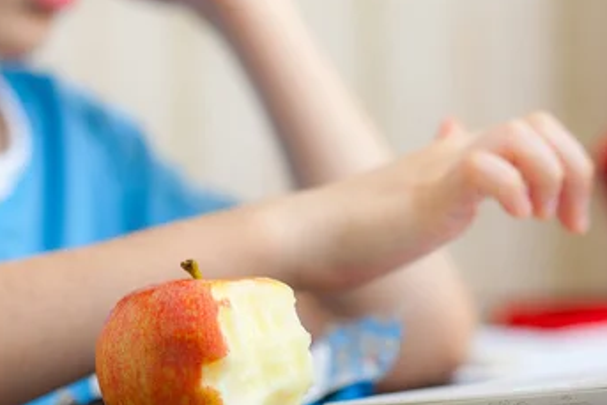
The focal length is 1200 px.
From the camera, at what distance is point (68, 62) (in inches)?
66.2

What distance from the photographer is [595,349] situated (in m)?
0.87

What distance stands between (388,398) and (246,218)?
130 mm

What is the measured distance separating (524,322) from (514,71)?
3.74 feet

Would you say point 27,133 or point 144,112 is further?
point 144,112

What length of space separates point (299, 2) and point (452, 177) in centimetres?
152

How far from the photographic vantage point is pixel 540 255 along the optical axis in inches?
93.3

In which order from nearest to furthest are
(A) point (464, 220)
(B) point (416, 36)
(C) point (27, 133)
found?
(A) point (464, 220) → (C) point (27, 133) → (B) point (416, 36)

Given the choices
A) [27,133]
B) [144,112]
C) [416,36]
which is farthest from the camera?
[416,36]

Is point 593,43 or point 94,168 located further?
point 593,43

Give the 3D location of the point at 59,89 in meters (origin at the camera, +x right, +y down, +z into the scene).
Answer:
(-0.23, -0.11, 1.10)

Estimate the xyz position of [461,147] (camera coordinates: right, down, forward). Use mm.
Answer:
(74, -26, 564)

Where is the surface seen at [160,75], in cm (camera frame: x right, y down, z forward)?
(-22, -19, 180)

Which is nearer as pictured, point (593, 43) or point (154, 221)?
point (154, 221)

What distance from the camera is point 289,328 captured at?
1.41ft

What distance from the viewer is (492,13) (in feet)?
7.61

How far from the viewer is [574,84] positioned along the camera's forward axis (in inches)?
96.9

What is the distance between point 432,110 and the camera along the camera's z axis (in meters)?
2.19

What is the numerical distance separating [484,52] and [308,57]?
133cm

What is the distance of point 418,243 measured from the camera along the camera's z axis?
54cm

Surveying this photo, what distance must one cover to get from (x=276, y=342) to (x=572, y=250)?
82.6 inches

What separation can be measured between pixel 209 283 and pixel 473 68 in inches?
75.2

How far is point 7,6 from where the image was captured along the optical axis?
846 millimetres
